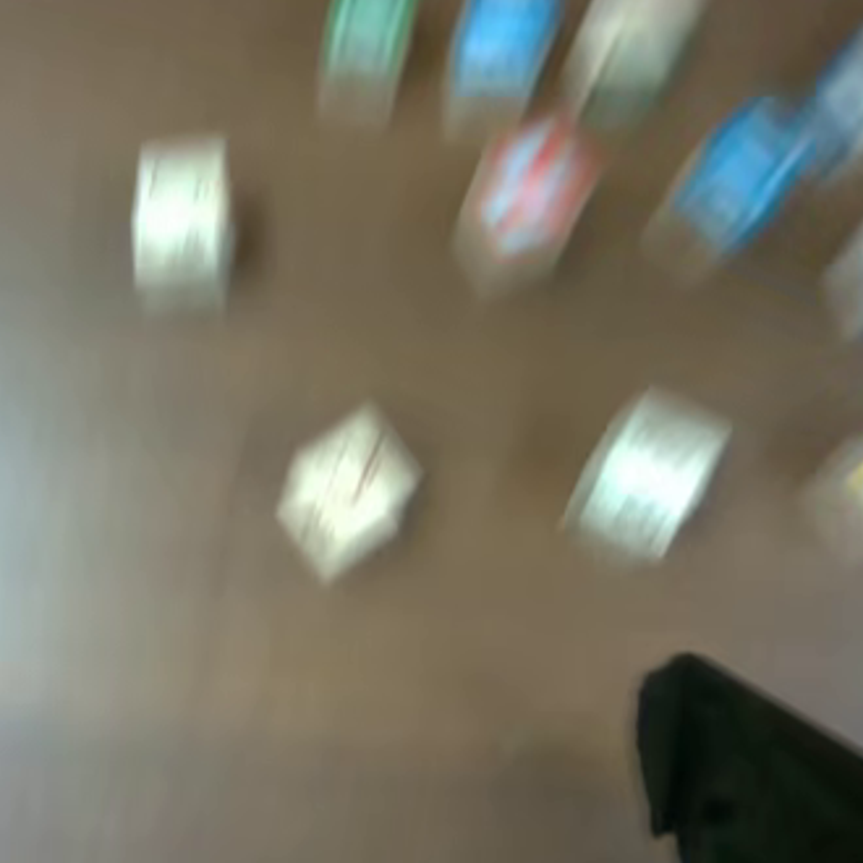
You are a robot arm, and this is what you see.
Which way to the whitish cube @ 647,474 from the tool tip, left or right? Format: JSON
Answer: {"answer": "right"}
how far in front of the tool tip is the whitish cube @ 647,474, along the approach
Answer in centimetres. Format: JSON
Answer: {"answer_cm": 15.7}
